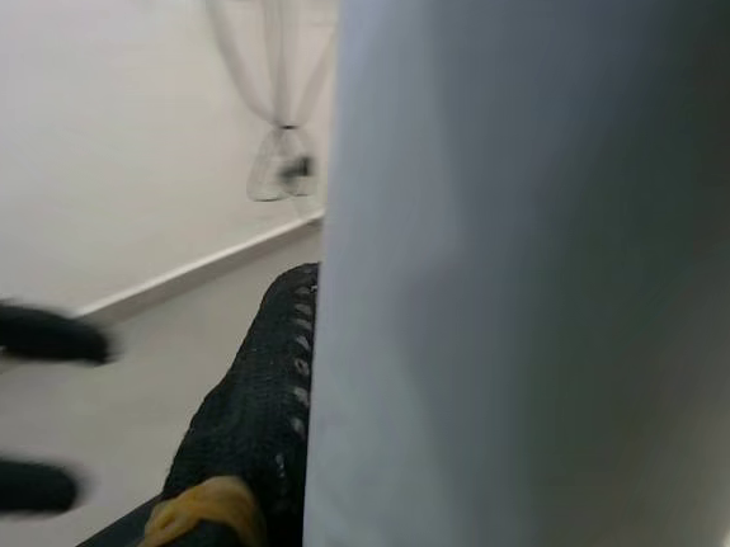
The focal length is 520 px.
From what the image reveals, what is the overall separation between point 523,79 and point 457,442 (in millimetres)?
42

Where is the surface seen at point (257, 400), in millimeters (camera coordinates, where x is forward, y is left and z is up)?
(65, 14, -16)

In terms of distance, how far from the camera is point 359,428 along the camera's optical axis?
67 millimetres

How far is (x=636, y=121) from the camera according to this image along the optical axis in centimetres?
5.1

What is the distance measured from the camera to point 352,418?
67 millimetres

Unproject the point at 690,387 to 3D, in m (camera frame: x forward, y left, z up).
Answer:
(0.060, -0.038, -0.013)

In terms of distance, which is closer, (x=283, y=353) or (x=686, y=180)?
(x=686, y=180)

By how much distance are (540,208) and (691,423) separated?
0.034 meters

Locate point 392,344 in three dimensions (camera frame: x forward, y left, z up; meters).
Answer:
(0.062, -0.003, -0.008)

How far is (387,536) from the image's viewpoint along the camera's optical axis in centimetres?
6.8

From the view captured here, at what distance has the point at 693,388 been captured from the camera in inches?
2.38

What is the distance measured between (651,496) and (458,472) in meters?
0.025

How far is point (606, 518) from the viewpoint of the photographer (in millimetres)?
65

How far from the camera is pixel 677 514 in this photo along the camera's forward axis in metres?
0.067

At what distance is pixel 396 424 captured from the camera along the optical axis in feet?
0.209

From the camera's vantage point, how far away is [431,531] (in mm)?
65

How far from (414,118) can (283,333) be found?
0.038m

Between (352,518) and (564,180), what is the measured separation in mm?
54
